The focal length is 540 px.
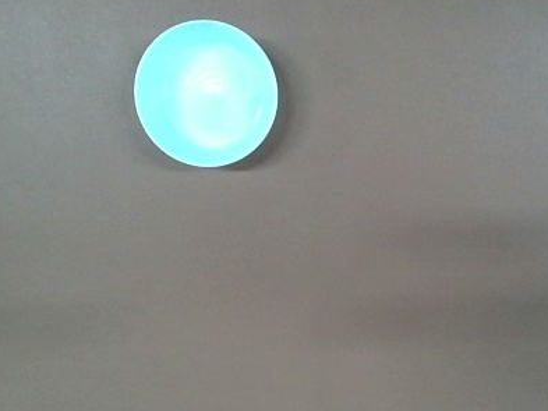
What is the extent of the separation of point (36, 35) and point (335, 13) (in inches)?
10.52

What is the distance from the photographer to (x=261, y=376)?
1.767 ft

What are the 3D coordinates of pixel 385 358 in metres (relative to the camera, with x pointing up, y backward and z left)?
(-0.154, -0.528, -0.112)

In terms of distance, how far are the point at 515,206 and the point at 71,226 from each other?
0.42 metres

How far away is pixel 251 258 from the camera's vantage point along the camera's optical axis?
1.713ft

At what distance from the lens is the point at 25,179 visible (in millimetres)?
524

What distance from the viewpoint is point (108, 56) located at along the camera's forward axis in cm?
50.4

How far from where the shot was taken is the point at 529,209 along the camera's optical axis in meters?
0.50

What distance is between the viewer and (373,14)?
0.48 m

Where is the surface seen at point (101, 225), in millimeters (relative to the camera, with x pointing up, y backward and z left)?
(-19, -527, 164)

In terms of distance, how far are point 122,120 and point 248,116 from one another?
0.12m

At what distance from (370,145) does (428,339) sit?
7.92 inches

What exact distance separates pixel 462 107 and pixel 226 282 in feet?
0.91

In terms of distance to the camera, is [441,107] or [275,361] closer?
[441,107]

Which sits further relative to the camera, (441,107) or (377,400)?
(377,400)

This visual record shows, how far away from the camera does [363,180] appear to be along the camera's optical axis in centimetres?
50.5

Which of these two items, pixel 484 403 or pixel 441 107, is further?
pixel 484 403

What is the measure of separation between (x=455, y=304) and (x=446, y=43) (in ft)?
0.81

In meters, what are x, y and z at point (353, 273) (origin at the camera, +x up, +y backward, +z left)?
(-0.067, -0.518, -0.077)

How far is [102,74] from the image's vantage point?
0.51 meters

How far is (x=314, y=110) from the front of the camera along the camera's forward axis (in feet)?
1.64
